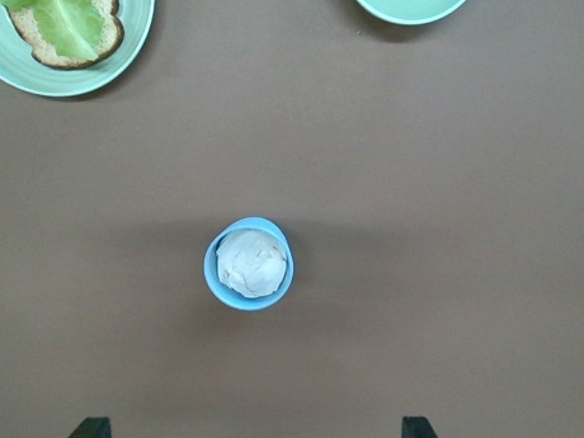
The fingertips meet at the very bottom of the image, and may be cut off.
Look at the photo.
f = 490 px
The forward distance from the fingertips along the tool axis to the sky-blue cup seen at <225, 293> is 0.291 meters.
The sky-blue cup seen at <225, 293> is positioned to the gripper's left.
